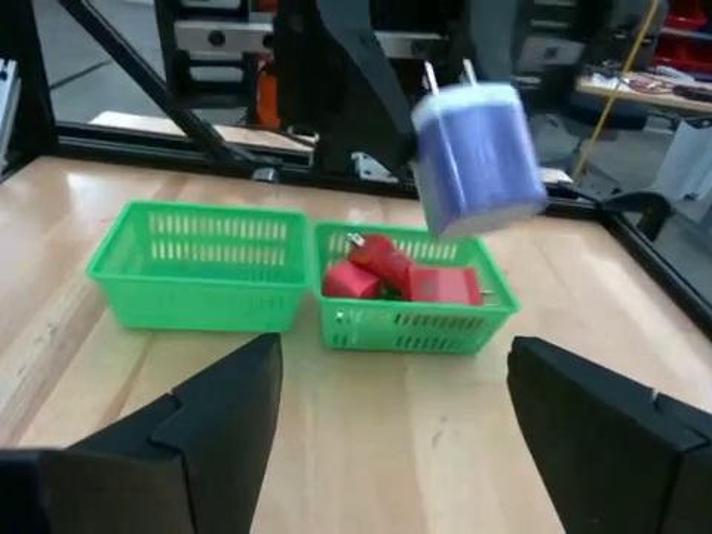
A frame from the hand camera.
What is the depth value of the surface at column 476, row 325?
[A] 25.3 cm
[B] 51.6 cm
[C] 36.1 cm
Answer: [C] 36.1 cm
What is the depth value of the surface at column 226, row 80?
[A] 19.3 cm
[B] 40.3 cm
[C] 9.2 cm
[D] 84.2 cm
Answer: [A] 19.3 cm
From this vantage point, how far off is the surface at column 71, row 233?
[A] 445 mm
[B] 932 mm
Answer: [A] 445 mm
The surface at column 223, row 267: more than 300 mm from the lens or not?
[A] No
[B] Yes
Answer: [B] Yes
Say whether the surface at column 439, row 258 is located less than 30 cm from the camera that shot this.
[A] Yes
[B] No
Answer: [B] No
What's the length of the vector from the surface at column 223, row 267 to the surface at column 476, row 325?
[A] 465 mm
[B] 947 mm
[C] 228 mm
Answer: [C] 228 mm
